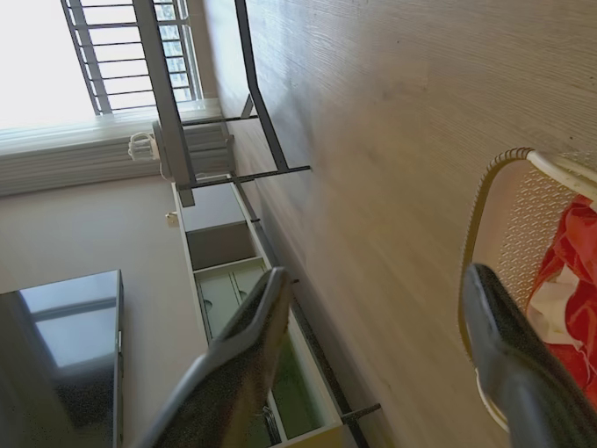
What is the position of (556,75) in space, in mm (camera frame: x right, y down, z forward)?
(310, -180, 473)

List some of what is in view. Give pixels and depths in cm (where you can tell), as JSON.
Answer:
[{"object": "low cabinet", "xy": [298, 394], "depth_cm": 172.0}, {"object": "dark TV screen", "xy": [22, 385], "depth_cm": 195.4}, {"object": "black-framed table", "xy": [161, 75]}]

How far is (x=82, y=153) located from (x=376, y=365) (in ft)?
9.768

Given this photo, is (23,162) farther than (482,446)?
Yes

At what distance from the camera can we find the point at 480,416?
81.7 centimetres

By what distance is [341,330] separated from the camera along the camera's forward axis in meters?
1.673

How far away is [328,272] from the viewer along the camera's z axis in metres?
1.678

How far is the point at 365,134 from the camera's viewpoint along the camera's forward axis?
107.5cm

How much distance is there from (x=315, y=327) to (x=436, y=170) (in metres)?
1.442

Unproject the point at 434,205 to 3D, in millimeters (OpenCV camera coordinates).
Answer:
(266, -35, 821)

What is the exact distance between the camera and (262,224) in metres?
2.978

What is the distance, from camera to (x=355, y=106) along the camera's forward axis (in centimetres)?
110.6

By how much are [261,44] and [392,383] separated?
1500mm

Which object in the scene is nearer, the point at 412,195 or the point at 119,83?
the point at 412,195

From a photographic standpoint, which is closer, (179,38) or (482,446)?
(482,446)

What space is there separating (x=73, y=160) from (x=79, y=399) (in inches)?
85.25

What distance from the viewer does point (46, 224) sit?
3.166 meters

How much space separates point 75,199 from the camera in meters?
3.435
